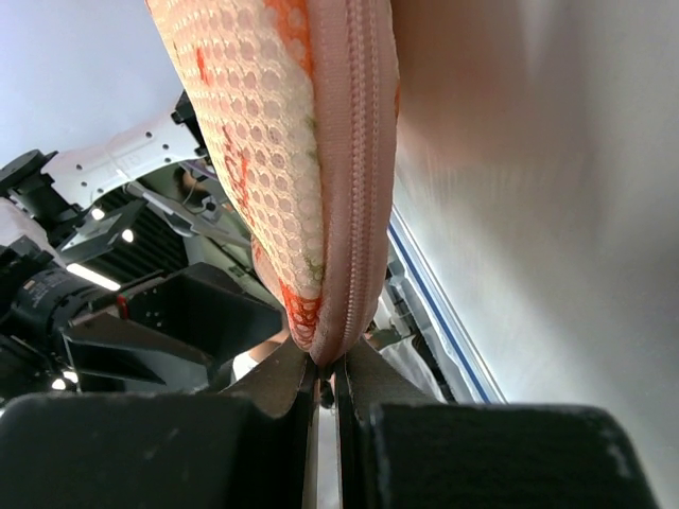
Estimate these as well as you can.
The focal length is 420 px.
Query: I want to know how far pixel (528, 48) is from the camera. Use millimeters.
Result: 63 millimeters
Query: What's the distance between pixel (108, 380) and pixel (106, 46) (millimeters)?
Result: 679 millimeters
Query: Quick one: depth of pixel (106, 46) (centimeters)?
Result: 68.4 centimeters
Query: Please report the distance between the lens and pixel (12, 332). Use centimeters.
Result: 29.0 centimeters
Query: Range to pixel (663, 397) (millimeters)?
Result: 73 millimeters
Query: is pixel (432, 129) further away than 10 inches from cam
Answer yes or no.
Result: no
